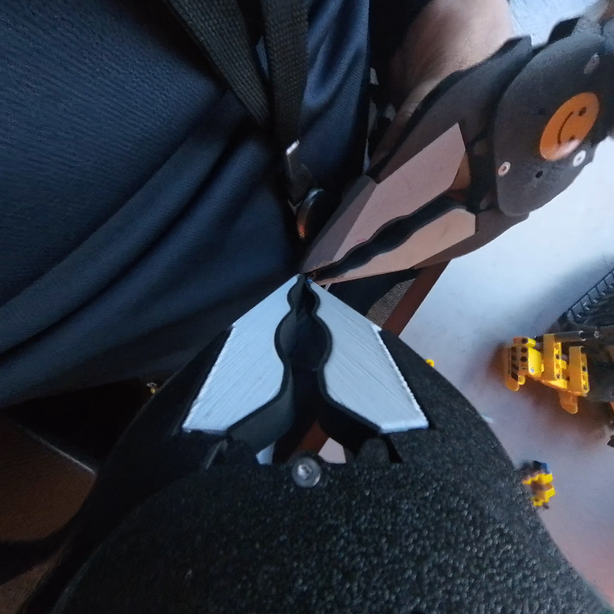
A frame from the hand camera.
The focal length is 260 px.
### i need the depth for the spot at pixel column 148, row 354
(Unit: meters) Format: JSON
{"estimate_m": 0.155}

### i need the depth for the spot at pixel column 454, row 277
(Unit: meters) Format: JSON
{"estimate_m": 0.218}

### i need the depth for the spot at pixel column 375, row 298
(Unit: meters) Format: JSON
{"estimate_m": 0.217}

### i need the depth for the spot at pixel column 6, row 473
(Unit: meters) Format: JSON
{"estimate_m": 0.199}

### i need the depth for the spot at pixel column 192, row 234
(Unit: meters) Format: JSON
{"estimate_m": 0.119}

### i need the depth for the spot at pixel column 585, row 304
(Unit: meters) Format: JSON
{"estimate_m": 0.247}

